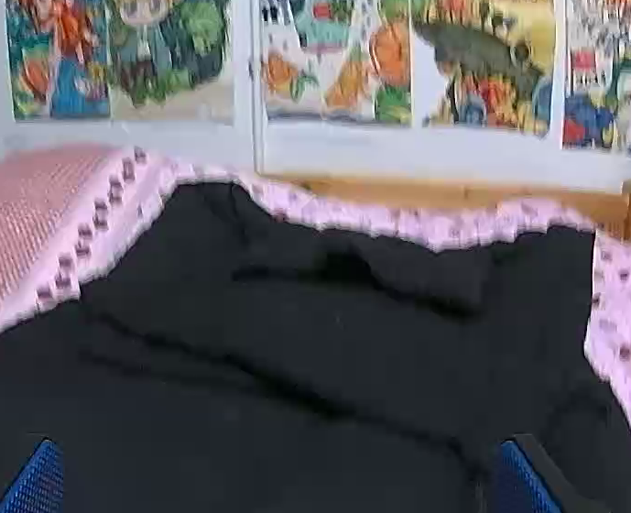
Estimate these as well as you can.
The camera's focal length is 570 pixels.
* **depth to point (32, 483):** 4 in
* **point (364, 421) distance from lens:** 15 in
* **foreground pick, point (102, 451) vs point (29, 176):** point (102, 451)
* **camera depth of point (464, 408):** 15 in
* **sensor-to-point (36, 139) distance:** 43 in
